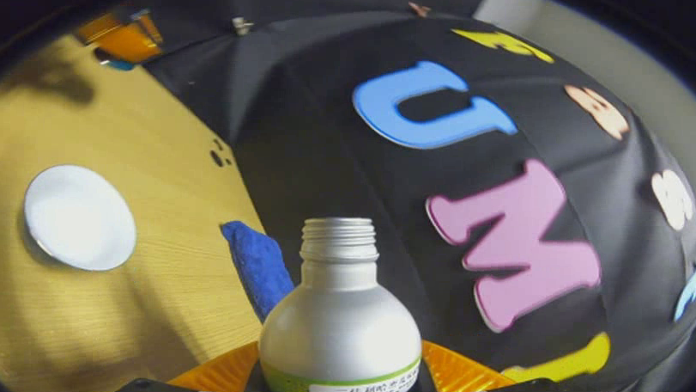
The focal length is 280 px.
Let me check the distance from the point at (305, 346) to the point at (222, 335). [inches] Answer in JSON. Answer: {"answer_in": 8.1}
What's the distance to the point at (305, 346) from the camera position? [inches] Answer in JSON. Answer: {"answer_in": 3.0}
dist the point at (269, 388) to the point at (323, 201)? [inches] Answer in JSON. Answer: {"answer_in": 18.4}
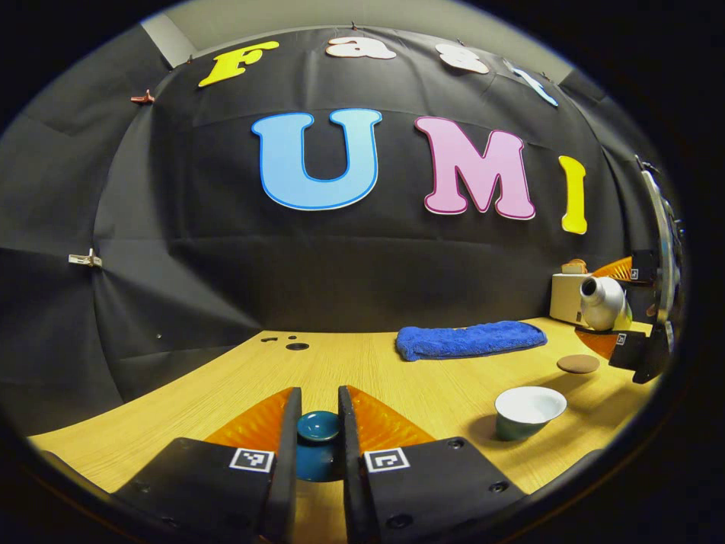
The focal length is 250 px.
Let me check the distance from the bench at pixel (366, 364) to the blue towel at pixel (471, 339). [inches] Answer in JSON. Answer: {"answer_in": 9.9}
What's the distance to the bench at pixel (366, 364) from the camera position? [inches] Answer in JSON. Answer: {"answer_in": 17.8}
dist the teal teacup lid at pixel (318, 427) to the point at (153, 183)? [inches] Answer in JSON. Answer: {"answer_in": 28.0}
